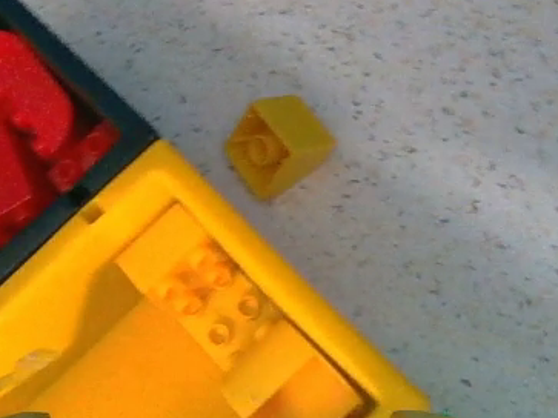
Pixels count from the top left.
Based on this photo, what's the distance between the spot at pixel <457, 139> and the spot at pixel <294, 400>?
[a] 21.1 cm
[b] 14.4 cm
[b] 14.4 cm
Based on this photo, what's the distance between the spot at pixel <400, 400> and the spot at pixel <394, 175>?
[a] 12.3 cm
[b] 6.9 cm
[a] 12.3 cm
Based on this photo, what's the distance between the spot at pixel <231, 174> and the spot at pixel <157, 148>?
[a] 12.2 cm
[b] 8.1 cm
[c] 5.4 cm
[b] 8.1 cm
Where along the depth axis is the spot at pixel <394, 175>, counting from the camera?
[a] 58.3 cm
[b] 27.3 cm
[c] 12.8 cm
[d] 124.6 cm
[b] 27.3 cm
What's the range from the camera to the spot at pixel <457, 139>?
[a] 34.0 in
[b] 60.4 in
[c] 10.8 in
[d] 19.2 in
[c] 10.8 in
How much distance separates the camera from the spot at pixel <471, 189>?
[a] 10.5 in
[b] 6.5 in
[a] 10.5 in
